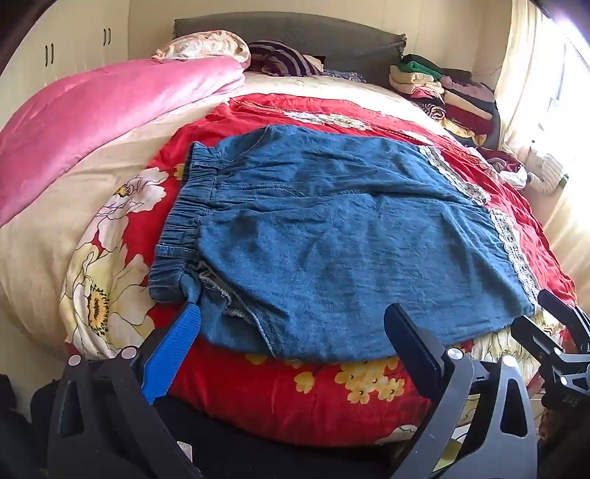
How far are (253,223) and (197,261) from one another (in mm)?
55

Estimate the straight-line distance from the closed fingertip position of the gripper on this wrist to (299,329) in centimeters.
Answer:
2.7

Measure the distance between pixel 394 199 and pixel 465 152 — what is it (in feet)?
1.659

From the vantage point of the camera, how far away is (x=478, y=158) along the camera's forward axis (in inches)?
18.66

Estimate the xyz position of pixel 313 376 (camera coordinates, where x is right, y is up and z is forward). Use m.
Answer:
(0.015, -0.097, 0.144)

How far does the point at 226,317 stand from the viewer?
14.4 cm

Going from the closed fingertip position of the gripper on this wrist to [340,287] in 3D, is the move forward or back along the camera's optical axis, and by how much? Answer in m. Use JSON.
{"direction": "forward", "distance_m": 0.042}

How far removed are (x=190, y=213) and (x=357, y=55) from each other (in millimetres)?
2117

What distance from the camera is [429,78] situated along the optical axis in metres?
1.152

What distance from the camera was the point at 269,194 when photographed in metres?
0.241

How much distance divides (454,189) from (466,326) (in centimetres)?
29.1

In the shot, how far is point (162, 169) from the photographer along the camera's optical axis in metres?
0.274

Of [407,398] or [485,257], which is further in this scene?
[485,257]

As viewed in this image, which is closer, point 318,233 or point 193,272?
point 193,272

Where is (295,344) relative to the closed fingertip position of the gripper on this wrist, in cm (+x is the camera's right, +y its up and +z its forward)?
(0.2, -3.2, 0.7)

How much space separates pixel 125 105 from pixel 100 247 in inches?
17.25

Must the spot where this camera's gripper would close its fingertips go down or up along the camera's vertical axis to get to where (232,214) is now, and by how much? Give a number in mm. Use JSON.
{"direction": "up", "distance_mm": 60}

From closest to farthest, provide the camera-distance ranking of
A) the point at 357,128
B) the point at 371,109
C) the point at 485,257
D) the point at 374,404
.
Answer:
the point at 374,404, the point at 485,257, the point at 357,128, the point at 371,109

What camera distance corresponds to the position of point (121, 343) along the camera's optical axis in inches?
5.27

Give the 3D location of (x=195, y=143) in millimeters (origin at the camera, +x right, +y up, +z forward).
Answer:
(-124, 126, 250)

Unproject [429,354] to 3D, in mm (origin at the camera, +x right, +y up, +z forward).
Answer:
(51, -41, 65)

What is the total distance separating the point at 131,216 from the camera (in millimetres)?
195

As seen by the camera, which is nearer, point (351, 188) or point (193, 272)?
point (193, 272)

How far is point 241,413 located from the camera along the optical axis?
13.3cm

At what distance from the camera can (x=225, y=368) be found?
14.2 centimetres

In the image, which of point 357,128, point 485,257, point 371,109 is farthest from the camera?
point 371,109

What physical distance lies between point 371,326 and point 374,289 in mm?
33
